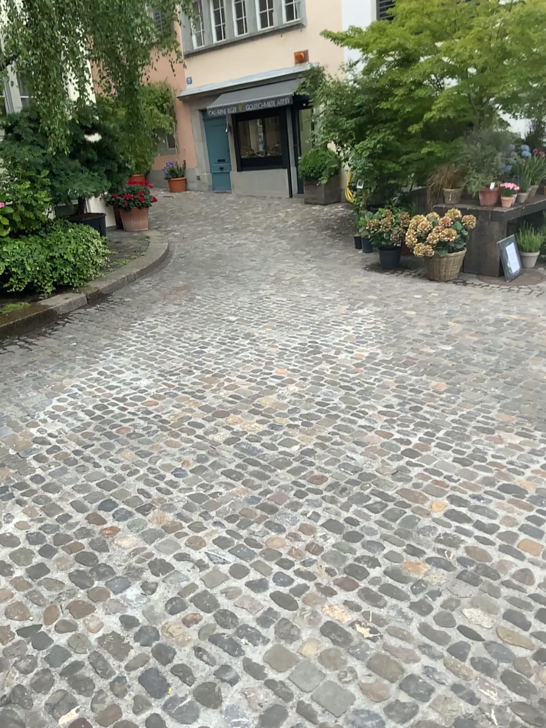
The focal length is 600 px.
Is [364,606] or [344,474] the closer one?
[364,606]

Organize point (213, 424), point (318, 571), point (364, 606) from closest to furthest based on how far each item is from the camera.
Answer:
point (364, 606), point (318, 571), point (213, 424)

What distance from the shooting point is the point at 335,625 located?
2.08 metres

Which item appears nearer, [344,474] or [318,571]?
[318,571]

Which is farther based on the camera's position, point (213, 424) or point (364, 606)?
point (213, 424)

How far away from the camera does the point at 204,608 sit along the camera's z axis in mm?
2186

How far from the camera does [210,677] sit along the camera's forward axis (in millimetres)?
1901

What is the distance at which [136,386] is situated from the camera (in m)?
4.34

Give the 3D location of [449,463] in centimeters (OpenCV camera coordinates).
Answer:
(91, 55, 309)

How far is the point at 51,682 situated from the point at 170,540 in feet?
2.52

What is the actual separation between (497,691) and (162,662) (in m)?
1.04

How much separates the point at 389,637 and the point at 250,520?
0.86 m

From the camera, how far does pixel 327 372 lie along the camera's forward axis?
174 inches

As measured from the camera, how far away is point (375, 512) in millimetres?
2721

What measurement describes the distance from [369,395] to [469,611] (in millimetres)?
1971

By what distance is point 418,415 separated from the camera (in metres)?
3.65

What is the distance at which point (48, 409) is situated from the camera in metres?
4.02

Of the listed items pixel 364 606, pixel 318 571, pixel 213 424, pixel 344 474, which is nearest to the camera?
pixel 364 606

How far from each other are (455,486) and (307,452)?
80cm

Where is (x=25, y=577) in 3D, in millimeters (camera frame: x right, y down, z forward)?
(-974, 876, 2391)

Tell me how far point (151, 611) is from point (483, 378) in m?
2.83

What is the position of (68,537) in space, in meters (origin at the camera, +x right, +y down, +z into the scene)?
(-0.88, 0.79, 2.63)

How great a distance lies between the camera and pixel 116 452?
3.38 meters
